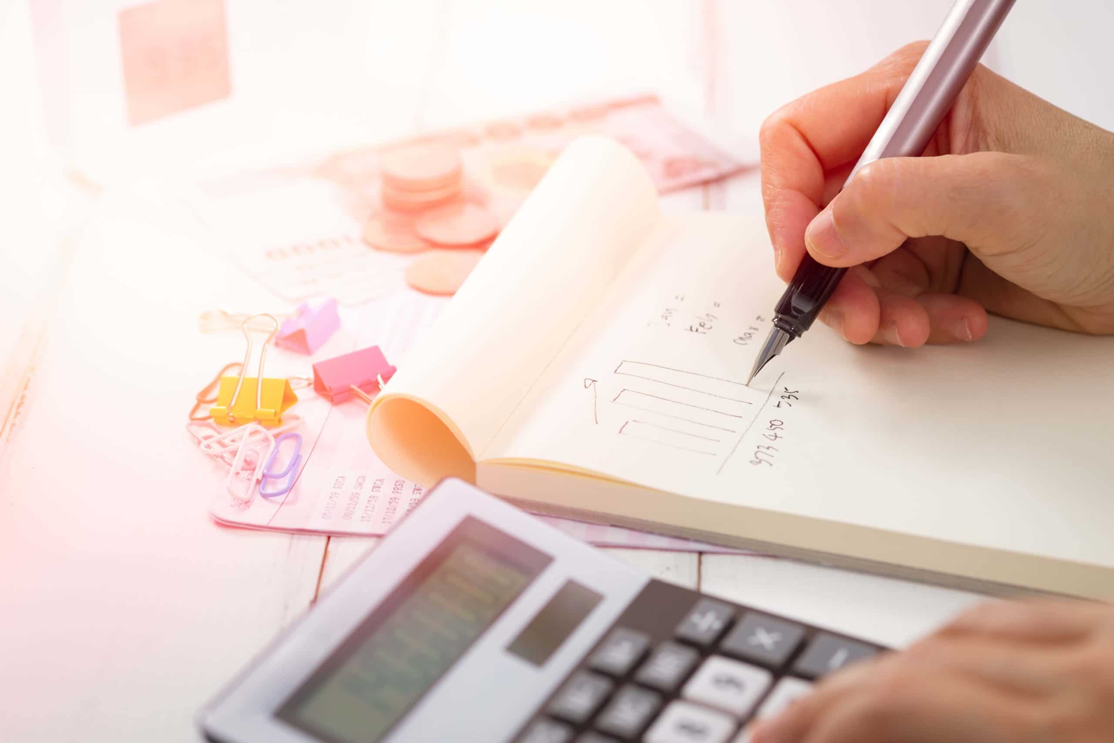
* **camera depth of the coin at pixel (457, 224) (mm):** 459
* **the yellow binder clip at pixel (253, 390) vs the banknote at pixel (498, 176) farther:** banknote
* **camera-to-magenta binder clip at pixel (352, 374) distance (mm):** 394
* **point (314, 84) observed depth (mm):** 543
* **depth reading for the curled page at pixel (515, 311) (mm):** 383
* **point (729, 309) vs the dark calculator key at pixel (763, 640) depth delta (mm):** 107
